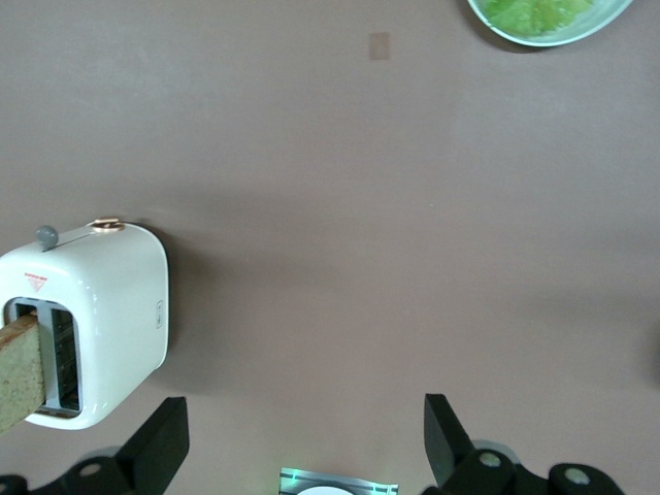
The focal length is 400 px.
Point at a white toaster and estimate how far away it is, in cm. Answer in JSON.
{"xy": [88, 325], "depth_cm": 43.1}
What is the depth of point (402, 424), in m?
0.610
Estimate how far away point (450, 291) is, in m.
0.543
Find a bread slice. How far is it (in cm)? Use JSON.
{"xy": [19, 371], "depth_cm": 42.2}
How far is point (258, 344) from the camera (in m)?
0.599
